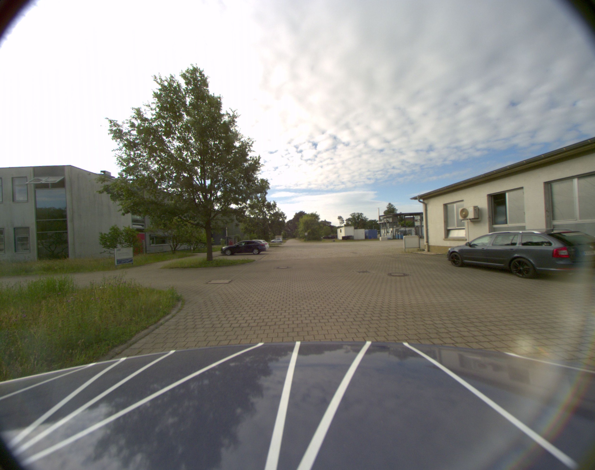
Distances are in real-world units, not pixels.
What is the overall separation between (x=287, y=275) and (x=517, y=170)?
1053 cm

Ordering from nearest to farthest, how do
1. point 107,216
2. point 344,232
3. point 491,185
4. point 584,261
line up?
point 584,261
point 491,185
point 107,216
point 344,232

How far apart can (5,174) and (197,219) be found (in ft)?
62.5

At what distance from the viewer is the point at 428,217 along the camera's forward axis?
49.5 feet

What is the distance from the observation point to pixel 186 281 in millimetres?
8926

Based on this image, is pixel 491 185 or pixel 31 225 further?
pixel 31 225

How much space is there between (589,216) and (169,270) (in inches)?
701

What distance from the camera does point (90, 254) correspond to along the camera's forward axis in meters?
17.9

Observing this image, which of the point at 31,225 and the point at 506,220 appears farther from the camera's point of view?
the point at 31,225

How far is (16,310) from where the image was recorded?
15.7 ft

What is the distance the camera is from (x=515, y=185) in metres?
9.15

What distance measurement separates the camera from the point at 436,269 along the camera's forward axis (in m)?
9.92

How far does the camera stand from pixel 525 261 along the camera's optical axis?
20.7 ft

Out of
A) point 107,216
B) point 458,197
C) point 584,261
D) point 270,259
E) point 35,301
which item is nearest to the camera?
point 35,301

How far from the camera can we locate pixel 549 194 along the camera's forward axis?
319 inches

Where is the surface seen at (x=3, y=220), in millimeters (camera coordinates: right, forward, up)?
(-23314, 16505, 1335)

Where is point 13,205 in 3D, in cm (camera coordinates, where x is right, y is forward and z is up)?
(-2251, 1649, 251)

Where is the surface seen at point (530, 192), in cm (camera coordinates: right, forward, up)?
(955, 859, 186)

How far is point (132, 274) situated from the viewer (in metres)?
11.0

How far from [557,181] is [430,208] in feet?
23.6

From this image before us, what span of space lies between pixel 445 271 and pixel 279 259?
10.7 metres

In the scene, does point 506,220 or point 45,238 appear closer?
point 506,220

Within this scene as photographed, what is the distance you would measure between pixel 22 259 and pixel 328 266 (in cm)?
2398
